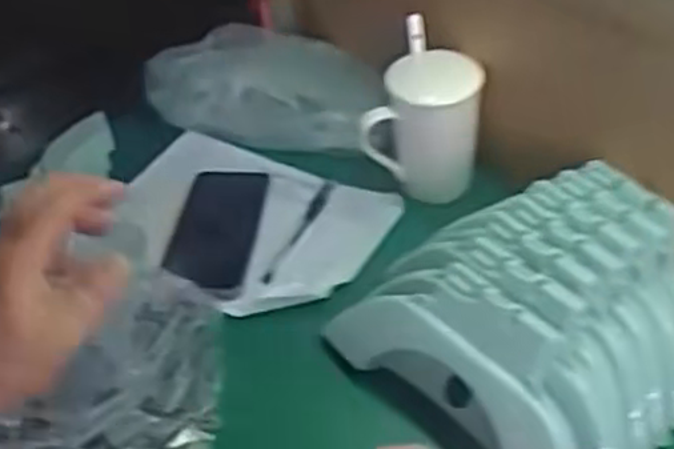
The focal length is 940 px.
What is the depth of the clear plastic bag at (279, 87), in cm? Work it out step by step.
Edge pixels: (153, 57), (383, 105)
Actual size ≈ 24.9 cm
Size in pixels = √((383 - 153)² + (105 - 57)²) = 235 px
Depth = focal length · actual size / size in pixels = 940 · 24.9 / 235 = 99.6 cm
